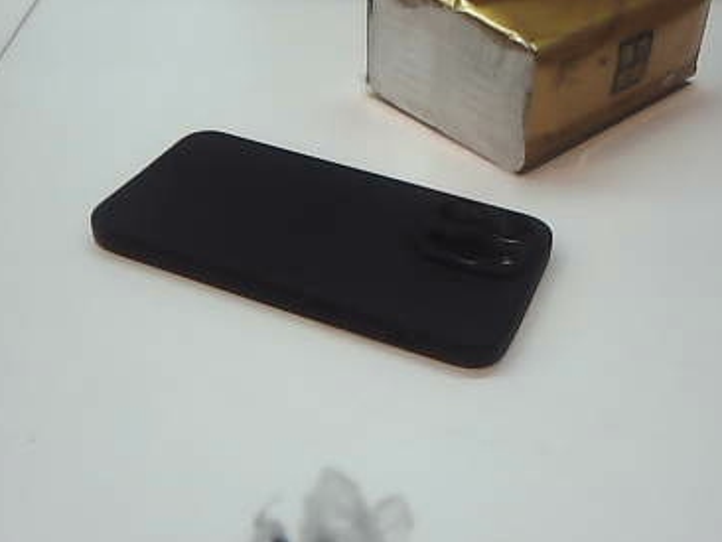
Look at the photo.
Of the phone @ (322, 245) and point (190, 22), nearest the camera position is the phone @ (322, 245).
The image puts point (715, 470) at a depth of 26.0cm.
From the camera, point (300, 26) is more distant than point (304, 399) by 21.0cm.
